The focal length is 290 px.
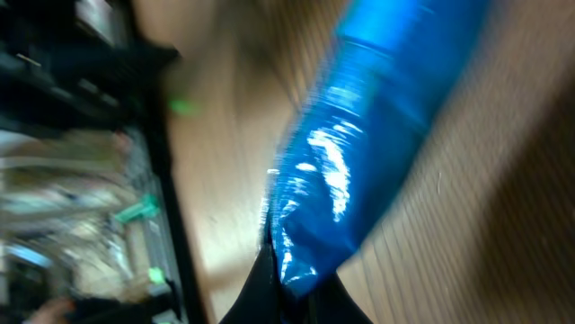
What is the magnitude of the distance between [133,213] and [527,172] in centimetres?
40.9

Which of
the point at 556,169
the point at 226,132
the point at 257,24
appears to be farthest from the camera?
the point at 226,132

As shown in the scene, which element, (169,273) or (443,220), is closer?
(443,220)

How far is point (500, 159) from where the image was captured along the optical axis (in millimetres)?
159

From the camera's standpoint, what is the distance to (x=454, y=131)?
17.4 centimetres

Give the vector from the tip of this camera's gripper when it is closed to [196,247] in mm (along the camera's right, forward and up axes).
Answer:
(-103, 244, -67)

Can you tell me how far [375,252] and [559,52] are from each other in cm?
15.2

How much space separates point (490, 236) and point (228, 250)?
229mm

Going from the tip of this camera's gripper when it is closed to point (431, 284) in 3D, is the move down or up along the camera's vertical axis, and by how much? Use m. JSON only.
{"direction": "down", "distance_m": 0.043}

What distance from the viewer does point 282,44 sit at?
25.7 cm

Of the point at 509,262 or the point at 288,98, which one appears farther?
the point at 288,98

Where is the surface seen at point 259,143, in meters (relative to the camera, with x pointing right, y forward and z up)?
(-0.024, 0.276, 0.016)

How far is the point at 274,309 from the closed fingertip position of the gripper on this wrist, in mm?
36

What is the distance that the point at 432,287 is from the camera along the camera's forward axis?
0.596 ft

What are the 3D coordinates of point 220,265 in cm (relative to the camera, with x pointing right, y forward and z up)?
(-6.9, 31.1, -11.1)

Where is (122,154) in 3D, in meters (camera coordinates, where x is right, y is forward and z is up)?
(-0.222, 0.397, 0.009)

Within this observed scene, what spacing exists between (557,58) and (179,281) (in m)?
0.37

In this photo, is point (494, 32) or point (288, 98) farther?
point (288, 98)

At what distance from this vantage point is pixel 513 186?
0.16m

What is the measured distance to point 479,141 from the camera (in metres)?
0.17

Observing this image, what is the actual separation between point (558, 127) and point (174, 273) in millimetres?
357

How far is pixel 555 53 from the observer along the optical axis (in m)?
0.14

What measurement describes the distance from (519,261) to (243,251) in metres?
0.22

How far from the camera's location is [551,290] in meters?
0.15

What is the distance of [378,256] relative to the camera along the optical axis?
0.20 meters

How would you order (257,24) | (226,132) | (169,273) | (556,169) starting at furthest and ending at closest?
(169,273) > (226,132) > (257,24) > (556,169)

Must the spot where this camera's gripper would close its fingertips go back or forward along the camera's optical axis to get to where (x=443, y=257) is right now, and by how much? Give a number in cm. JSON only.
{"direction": "forward", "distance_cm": 8.3}
